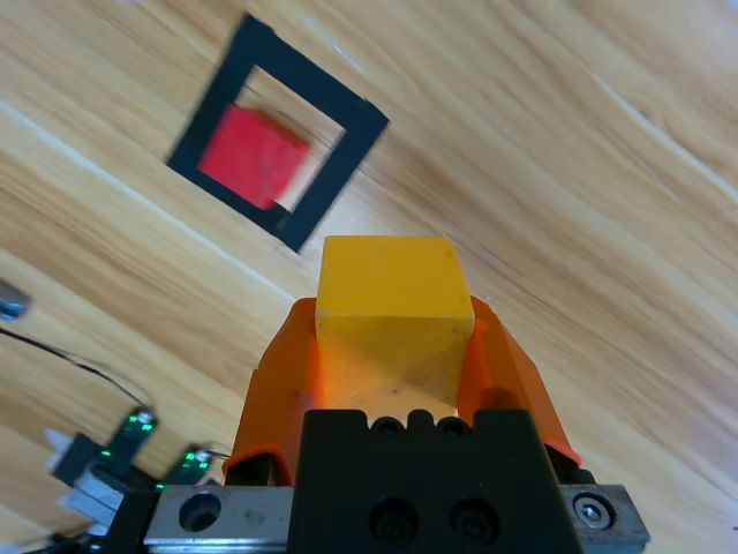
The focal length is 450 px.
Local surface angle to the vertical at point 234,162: 81 deg
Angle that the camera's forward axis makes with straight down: 18 deg
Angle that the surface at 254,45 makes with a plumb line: 90 deg
